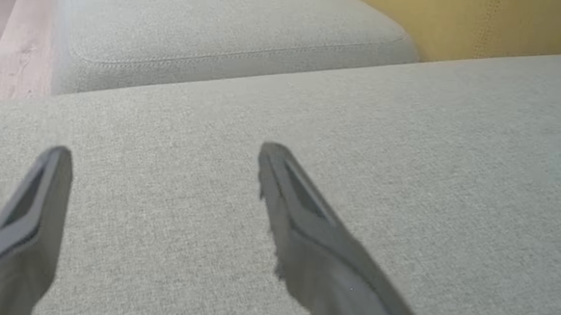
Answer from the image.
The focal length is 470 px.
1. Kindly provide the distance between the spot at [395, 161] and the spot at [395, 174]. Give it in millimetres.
18 mm
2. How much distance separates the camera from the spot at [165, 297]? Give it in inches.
9.8 in
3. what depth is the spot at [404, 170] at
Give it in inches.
14.4 in
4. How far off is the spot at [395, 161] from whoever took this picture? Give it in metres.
0.375 m
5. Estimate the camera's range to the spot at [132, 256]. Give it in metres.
0.265 m
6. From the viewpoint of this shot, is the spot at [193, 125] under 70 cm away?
yes
